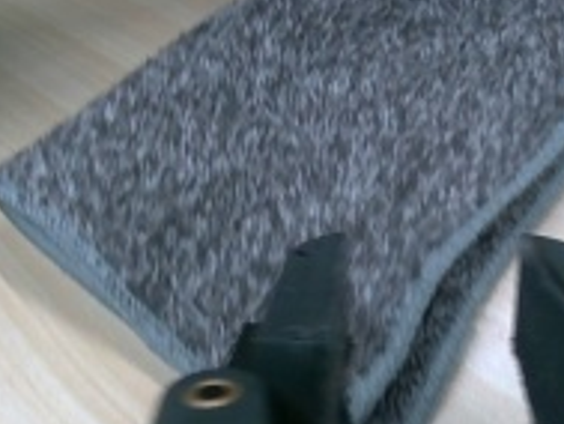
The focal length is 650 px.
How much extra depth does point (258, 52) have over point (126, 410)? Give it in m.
It's 0.064 meters deeper.
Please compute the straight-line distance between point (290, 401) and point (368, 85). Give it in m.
About 0.154 meters apart.
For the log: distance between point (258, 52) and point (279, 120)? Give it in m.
Around 0.033 meters, point to point.
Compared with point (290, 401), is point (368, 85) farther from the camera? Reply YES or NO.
YES
